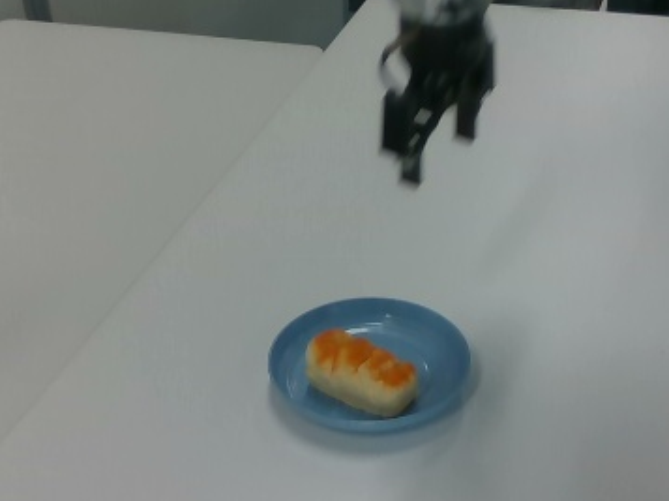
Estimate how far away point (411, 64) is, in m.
0.995
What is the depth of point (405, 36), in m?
0.985
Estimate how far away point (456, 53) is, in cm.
97.4
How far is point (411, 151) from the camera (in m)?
1.027
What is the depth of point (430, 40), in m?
0.967
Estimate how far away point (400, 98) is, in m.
0.984
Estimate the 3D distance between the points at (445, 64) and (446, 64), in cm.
0.2
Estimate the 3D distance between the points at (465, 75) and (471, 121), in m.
0.078
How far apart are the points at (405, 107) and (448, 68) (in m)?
0.050
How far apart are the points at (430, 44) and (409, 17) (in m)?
0.028
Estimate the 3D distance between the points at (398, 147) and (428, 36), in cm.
10.1
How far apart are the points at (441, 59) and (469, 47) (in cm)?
2.6
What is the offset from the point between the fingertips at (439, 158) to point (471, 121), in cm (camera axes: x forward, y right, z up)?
0.7, 3.1, 3.7
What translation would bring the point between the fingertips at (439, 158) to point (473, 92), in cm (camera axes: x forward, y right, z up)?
-3.5, 2.7, 5.6
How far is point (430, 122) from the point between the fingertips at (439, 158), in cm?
7.8
